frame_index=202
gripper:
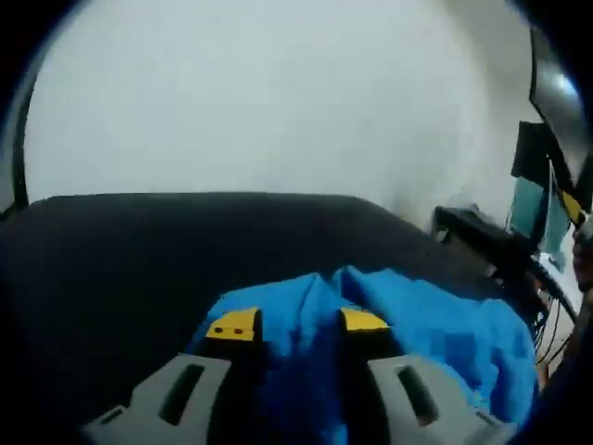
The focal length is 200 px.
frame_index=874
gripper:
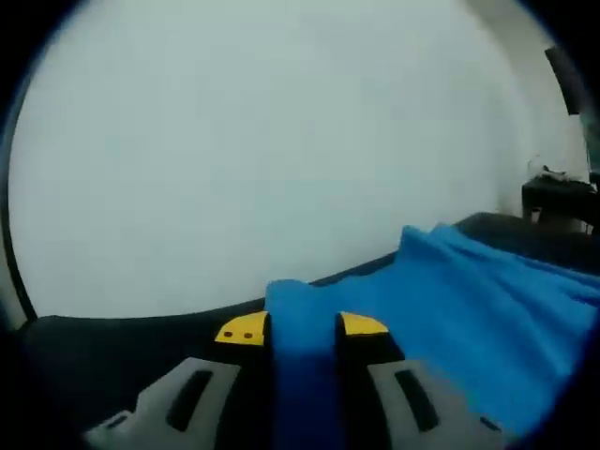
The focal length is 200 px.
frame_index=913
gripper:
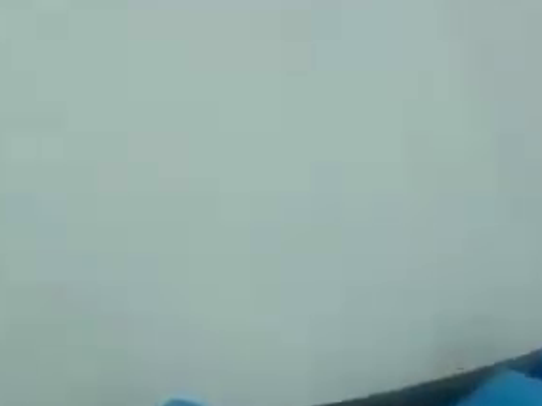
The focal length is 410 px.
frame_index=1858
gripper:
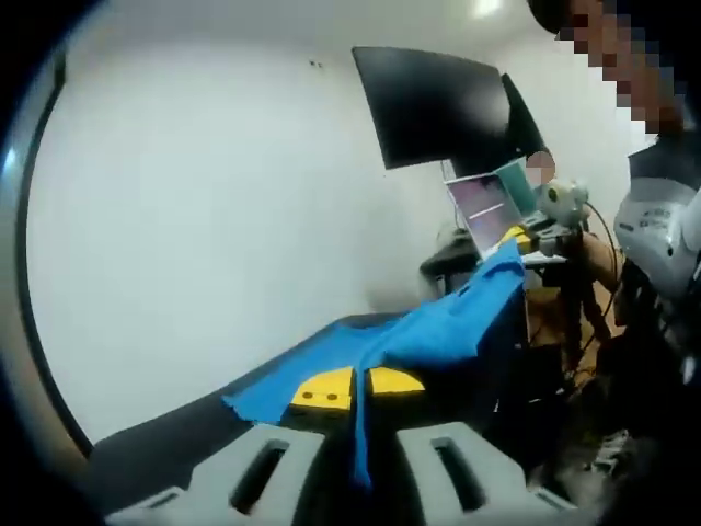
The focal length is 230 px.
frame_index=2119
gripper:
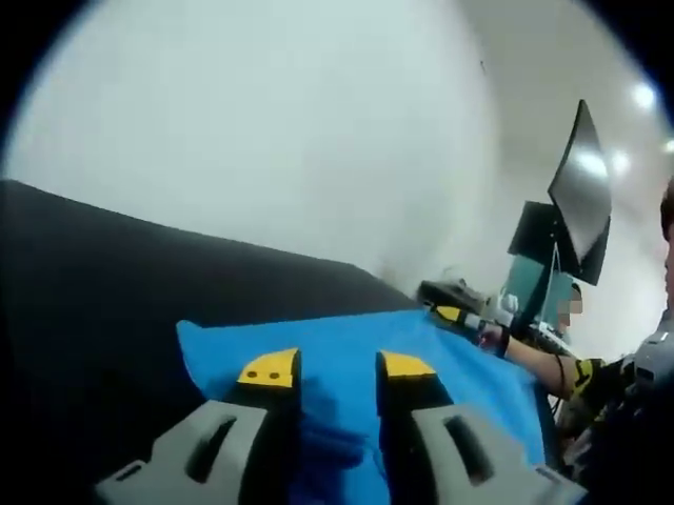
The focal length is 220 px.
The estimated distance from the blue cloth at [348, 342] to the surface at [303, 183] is 0.388 metres.
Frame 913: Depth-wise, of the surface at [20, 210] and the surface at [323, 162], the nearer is the surface at [20, 210].
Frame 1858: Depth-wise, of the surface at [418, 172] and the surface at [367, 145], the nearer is the surface at [367, 145].
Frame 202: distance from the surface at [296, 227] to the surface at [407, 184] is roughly 0.577 metres
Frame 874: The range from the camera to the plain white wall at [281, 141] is 0.197 metres.
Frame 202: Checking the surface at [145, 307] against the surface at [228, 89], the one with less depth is the surface at [145, 307].
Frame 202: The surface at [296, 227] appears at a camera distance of 0.328 metres.
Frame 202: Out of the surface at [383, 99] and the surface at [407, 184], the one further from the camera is the surface at [407, 184].
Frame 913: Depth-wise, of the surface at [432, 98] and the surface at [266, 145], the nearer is the surface at [266, 145].
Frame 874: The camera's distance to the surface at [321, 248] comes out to 0.231 metres.
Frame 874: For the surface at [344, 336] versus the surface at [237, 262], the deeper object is the surface at [237, 262].
